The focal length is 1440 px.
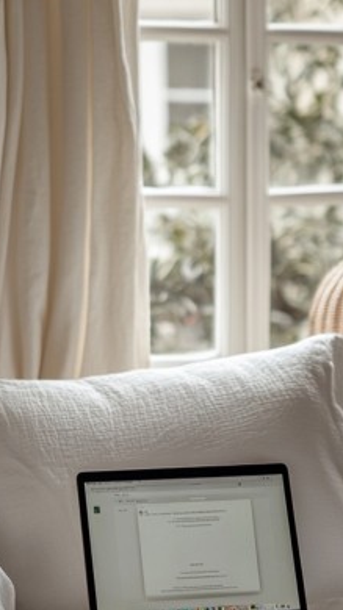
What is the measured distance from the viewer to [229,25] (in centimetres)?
298

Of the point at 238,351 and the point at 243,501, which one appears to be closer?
the point at 243,501

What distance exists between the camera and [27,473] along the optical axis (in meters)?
2.06

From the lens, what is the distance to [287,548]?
6.65ft

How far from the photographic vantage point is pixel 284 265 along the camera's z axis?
121 inches

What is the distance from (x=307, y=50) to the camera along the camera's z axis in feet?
10.0

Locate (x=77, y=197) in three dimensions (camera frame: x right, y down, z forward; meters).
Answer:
(-0.17, -0.19, 2.58)

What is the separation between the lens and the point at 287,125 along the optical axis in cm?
305

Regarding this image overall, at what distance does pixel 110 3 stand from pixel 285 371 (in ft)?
2.56

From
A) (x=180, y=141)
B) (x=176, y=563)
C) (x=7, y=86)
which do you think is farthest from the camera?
(x=180, y=141)

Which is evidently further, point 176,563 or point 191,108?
point 191,108

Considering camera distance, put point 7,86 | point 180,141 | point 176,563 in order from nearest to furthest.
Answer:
point 176,563
point 7,86
point 180,141

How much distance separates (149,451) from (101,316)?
55 centimetres

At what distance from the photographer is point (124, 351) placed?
2618 millimetres

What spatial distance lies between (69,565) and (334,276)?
3.14ft

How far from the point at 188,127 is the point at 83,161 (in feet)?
1.52

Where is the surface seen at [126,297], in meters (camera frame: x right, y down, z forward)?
(-0.08, -0.01, 2.61)

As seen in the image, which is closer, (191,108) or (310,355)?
(310,355)

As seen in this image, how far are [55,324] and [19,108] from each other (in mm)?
380

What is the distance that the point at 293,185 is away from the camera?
3068 mm

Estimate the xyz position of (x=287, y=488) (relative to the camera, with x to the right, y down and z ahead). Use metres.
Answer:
(0.17, 0.27, 2.08)

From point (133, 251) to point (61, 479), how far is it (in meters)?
0.66

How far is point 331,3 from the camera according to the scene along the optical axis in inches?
121
